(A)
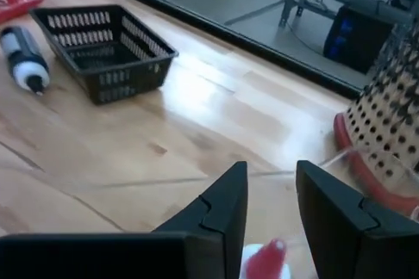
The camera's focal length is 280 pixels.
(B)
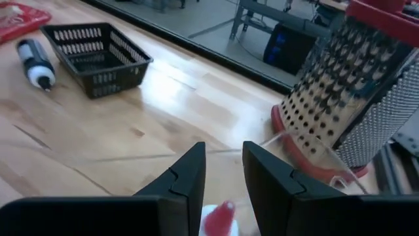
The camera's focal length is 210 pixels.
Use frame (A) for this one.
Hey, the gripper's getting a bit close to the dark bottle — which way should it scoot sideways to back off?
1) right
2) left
1)
